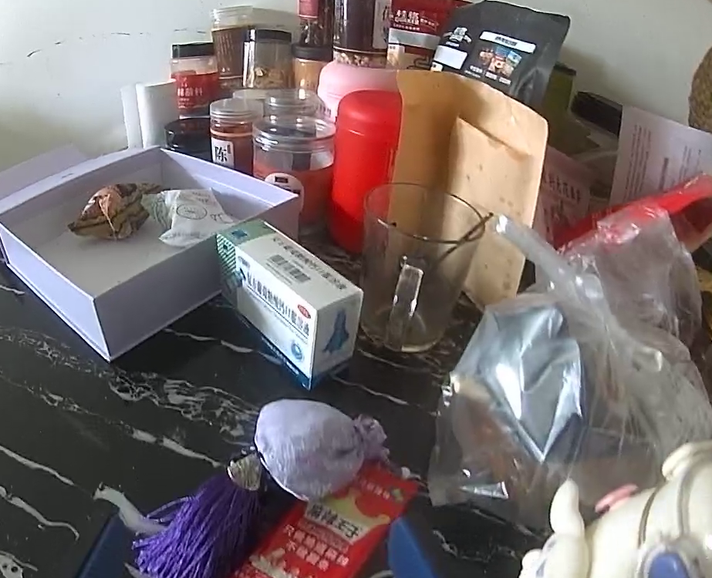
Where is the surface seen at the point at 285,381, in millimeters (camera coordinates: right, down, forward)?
(-50, 66, 333)

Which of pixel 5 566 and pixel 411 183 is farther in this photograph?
pixel 411 183

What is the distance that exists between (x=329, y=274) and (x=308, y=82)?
345 millimetres

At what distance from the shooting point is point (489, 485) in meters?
0.247

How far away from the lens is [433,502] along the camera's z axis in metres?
0.267

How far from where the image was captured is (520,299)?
0.238 meters

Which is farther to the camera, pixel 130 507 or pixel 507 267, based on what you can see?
pixel 507 267

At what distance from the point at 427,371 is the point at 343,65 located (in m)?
0.336

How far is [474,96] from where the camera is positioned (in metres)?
0.373

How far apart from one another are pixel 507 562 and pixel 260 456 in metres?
0.165

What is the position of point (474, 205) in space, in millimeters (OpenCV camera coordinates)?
(97, -70, 379)

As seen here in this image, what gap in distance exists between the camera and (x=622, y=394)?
20.4 cm

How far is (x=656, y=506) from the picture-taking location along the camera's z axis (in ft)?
0.467

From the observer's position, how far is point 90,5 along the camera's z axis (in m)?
0.586

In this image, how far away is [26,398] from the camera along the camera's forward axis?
28.0cm

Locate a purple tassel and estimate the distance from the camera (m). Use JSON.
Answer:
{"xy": [198, 542], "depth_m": 0.199}

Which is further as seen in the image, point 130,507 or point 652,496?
point 130,507

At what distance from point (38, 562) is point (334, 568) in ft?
0.559
